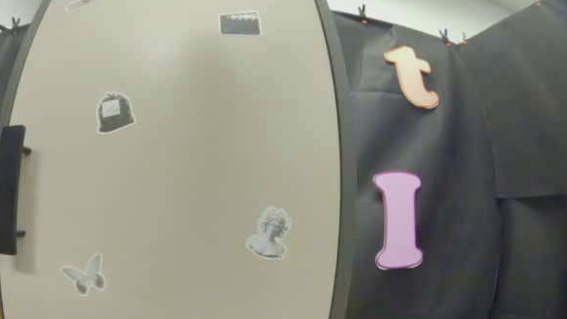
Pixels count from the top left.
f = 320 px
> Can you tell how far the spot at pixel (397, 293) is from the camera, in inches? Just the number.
33.1
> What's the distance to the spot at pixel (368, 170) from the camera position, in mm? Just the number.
923
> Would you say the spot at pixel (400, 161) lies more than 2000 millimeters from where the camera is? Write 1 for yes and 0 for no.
0
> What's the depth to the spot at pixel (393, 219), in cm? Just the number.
89.6
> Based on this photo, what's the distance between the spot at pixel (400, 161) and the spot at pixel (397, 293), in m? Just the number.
0.454
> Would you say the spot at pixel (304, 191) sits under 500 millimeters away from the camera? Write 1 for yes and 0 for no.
1
